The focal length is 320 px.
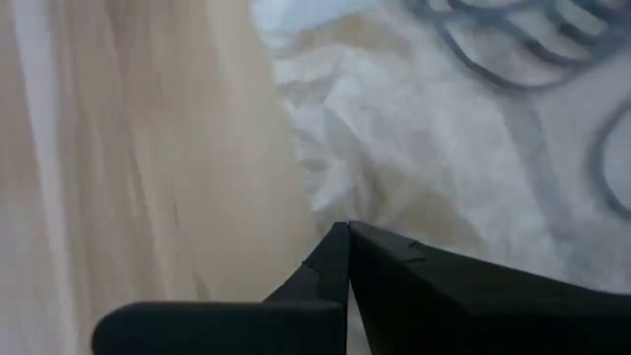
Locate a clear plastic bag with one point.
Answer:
(394,148)

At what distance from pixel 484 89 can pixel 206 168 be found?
101mm

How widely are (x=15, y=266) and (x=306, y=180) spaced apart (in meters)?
0.120

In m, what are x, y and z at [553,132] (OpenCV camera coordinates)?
(0.076, -0.015, 0.102)

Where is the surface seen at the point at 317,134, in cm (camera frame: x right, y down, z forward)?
(0.0, -1.6, 11.3)

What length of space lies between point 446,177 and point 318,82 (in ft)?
0.181

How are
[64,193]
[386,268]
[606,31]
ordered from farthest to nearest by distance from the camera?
[64,193]
[606,31]
[386,268]

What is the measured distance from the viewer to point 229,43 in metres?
0.122

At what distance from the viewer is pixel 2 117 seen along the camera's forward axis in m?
0.134

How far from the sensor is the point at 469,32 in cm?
11.0

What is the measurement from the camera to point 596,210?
0.097 m

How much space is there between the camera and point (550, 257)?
9.8 centimetres

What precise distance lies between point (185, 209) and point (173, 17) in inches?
3.06

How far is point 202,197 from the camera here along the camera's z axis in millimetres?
116

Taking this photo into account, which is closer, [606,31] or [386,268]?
[386,268]

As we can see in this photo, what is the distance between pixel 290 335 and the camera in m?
0.035

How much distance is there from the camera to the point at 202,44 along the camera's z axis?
0.407 ft

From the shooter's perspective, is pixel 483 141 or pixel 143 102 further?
pixel 143 102
